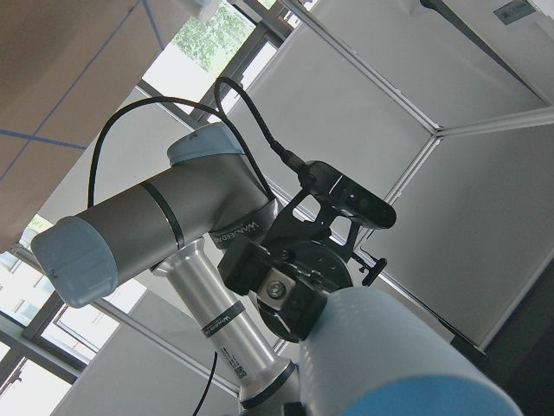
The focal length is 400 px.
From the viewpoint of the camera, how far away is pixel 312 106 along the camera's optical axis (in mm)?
2662

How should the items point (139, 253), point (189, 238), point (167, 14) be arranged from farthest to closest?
1. point (167, 14)
2. point (189, 238)
3. point (139, 253)

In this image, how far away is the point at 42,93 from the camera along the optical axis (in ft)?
2.607

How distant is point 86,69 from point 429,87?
2433mm

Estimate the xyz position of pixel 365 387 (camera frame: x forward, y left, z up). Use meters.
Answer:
(0.116, -0.026, -0.051)

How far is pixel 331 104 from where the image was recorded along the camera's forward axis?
2678 mm

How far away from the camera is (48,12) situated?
63.6 centimetres

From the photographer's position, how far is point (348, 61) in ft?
4.522

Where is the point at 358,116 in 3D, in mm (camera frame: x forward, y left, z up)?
(2709, -547, 630)

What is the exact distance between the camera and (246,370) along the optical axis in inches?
26.41

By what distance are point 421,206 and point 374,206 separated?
106.24 inches

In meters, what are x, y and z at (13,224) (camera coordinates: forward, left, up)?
(1.147, 0.754, -0.039)

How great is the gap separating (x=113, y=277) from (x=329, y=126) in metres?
2.415

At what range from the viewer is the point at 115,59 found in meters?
0.995

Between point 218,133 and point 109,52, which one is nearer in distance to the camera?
point 218,133

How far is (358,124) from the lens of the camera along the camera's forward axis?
106.83 inches

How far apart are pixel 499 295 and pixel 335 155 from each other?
1631 mm

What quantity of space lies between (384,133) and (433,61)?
23.22 inches

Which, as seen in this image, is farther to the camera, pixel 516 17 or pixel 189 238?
pixel 516 17

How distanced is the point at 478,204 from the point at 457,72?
3.081 ft

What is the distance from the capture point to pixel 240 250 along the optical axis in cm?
21.4

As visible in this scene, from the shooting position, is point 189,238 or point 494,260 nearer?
point 189,238

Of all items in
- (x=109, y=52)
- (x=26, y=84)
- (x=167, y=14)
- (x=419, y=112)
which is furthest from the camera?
(x=419, y=112)
